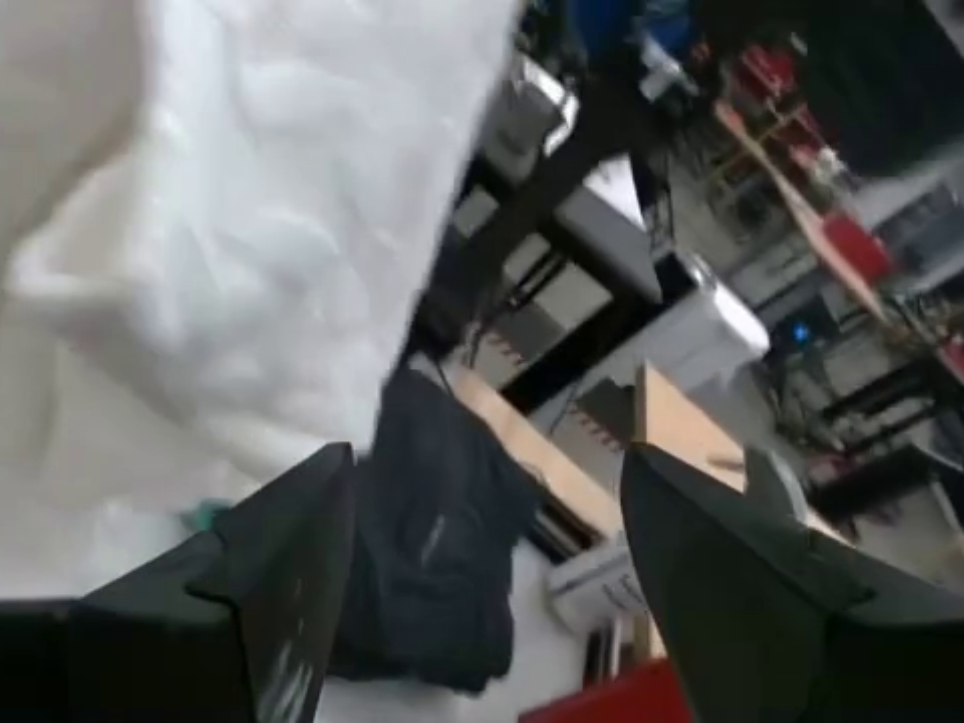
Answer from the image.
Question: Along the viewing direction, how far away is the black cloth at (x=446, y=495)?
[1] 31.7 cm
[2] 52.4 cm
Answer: 2

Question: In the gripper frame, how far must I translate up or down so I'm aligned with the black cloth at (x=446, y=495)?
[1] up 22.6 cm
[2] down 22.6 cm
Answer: 2

